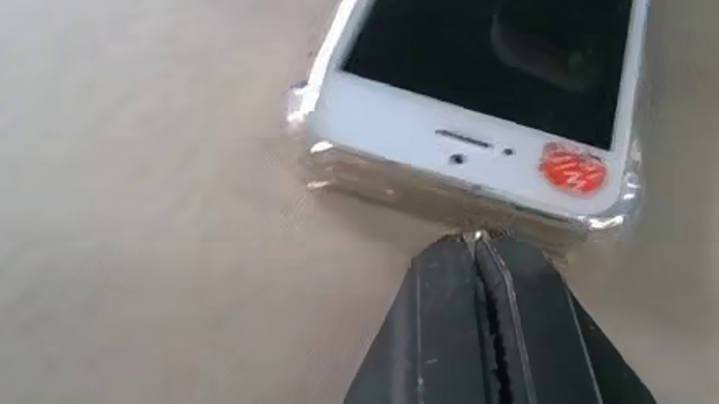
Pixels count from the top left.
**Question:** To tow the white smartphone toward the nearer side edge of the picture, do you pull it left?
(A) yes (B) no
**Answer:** B

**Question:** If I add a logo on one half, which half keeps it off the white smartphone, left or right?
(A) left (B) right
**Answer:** A

